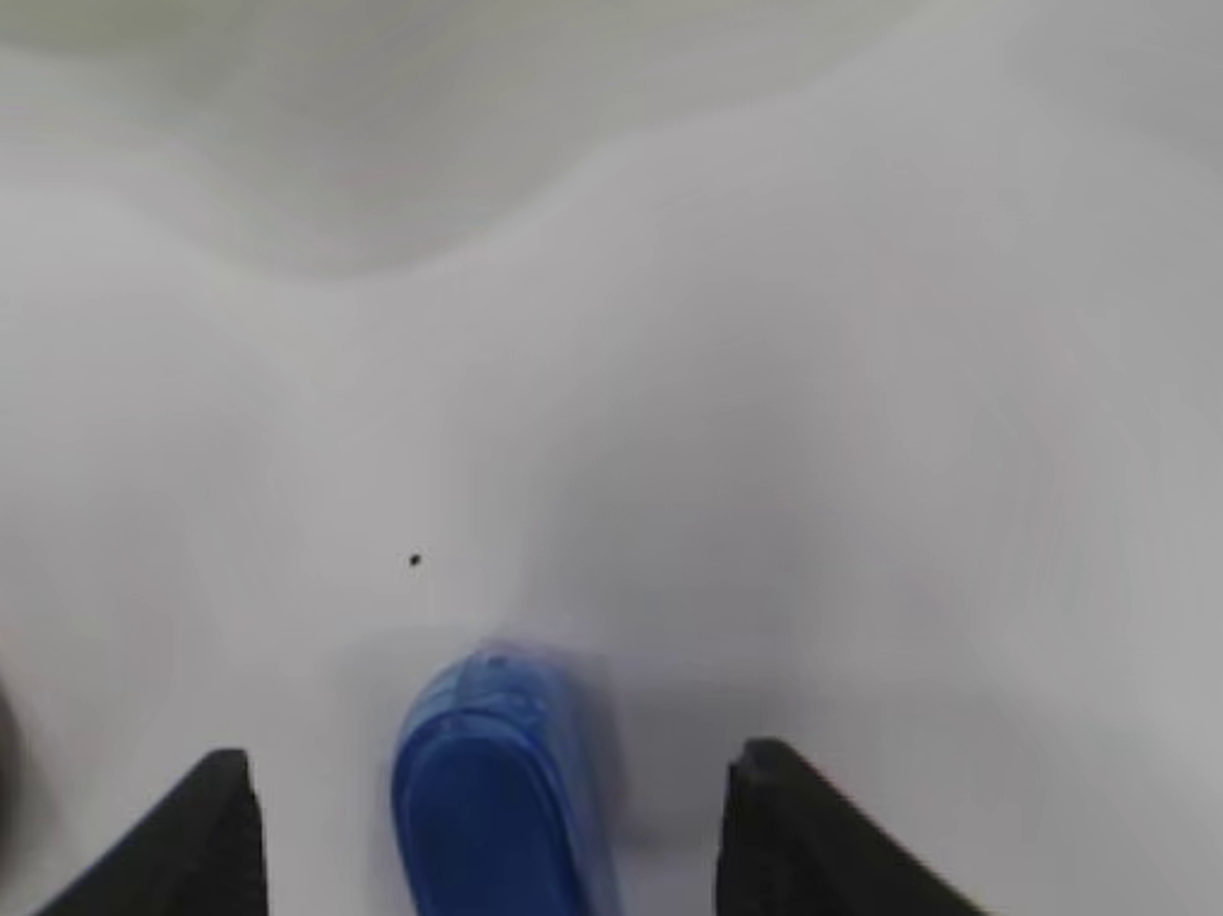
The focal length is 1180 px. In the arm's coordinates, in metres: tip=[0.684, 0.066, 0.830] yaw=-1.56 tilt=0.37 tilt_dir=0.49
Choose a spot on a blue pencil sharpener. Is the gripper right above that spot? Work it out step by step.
Blue pencil sharpener: at (508, 825)
Spot straight below the gripper: (485, 776)
Offset right in the picture: about 0.002 m
Offset up in the picture: about -0.005 m
Picture right, in the arm's axes = (cos(yaw), sin(yaw)) = (cos(-1.56), sin(-1.56)) = (0.011, -1.000)
Picture up, in the arm's axes = (-sin(yaw), cos(yaw)) = (1.000, 0.011)
Move = offset right * picture right + offset up * picture up = 0.002 * (0.011, -1.000) + (-0.005) * (1.000, 0.011) = (-0.005, -0.002) m
Target = tip + move = (0.684, 0.066) + (-0.005, -0.002) = (0.679, 0.064) m
Length of the move = sqrt((-0.005)^2 + (-0.002)^2) = 0.005 m
Lined up (within 0.02 m)? 0.005 < 0.02, so yes
